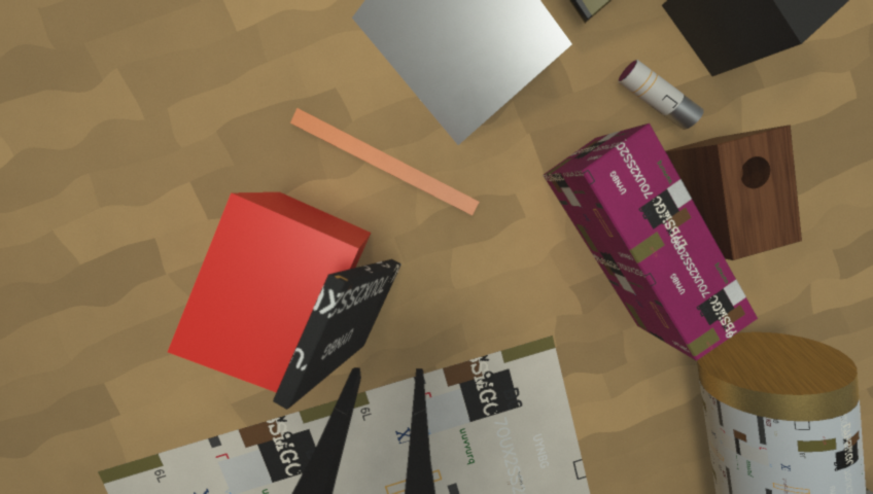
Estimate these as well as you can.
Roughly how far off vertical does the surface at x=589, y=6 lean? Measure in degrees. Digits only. 63
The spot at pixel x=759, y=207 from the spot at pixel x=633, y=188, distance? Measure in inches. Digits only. 3
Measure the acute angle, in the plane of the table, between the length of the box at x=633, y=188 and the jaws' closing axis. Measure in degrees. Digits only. 55
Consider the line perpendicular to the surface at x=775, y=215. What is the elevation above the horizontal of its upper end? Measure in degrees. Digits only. 90
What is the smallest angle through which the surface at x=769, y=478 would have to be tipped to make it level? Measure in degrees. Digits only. 50
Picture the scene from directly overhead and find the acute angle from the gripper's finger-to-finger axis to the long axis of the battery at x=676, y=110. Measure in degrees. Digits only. 31
